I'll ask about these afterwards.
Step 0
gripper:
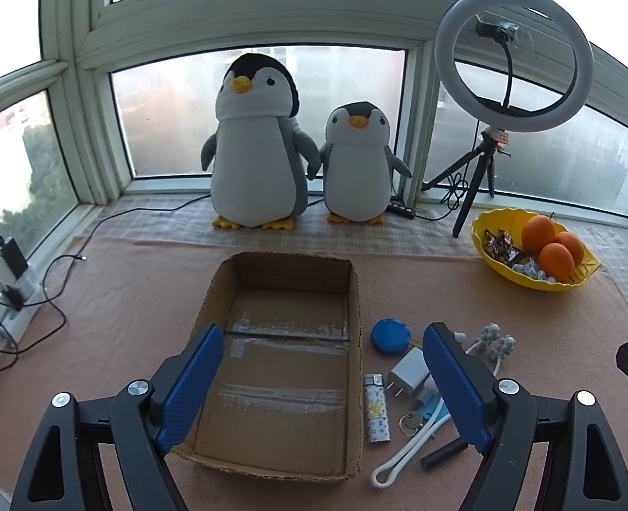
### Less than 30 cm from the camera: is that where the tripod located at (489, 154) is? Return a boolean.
false

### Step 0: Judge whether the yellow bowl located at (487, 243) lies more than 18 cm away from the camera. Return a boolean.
true

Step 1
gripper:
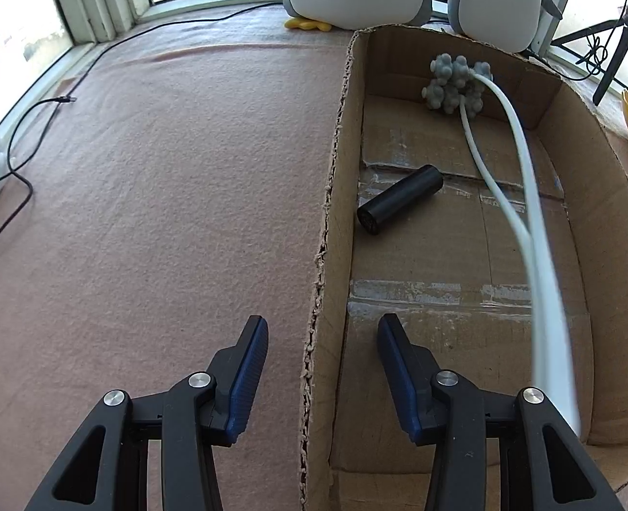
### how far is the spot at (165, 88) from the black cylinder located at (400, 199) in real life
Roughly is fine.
Looks like 24 cm.

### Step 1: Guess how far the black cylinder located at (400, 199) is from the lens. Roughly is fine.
Roughly 14 cm.

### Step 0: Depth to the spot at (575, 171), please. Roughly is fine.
Looks like 53 cm.

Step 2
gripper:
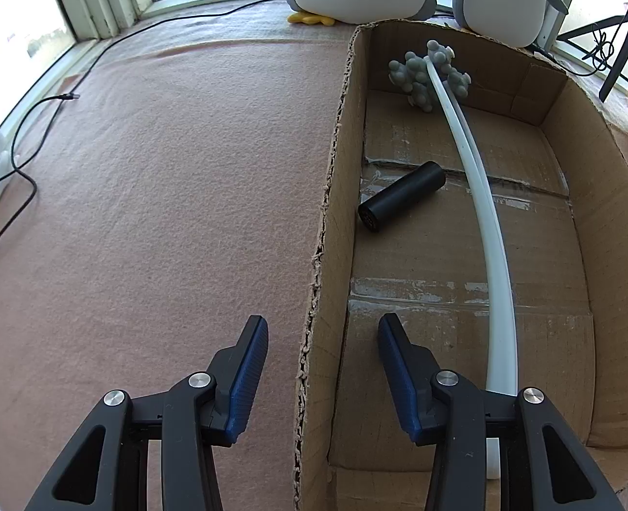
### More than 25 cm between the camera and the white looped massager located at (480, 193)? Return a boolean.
false

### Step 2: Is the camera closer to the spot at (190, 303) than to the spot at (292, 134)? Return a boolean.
true

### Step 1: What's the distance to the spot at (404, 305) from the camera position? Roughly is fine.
The camera is 13 cm from the spot at (404, 305).

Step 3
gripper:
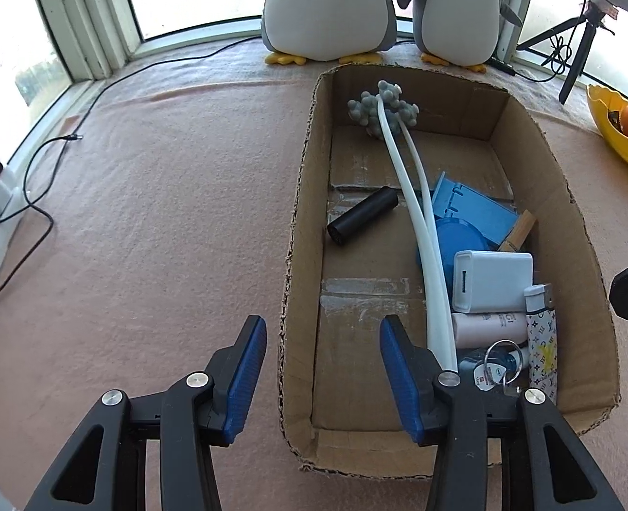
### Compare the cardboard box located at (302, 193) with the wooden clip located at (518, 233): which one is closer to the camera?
The cardboard box sits closer.

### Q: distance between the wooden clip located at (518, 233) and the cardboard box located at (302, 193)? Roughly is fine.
About 15 cm.

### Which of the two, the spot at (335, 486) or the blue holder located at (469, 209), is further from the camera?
The blue holder located at (469, 209) is the farther one.

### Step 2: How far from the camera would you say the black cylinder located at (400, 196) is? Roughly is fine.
Roughly 14 cm.

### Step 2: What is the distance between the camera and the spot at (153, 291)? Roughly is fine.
That's 14 cm.

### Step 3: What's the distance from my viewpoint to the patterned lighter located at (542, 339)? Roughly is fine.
That's 13 cm.

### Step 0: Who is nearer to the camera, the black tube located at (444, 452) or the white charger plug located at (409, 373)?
It looks like the black tube is nearer.

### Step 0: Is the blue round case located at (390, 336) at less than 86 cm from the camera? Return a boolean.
true

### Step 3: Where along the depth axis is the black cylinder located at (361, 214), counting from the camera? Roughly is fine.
Roughly 19 cm.

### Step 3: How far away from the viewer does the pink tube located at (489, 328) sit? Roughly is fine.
I'd say 14 cm.

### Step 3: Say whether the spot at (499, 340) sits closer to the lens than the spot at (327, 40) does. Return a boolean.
true

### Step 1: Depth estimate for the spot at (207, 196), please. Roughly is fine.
Its depth is about 17 cm.

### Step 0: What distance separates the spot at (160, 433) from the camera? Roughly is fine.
About 6 cm from the camera.

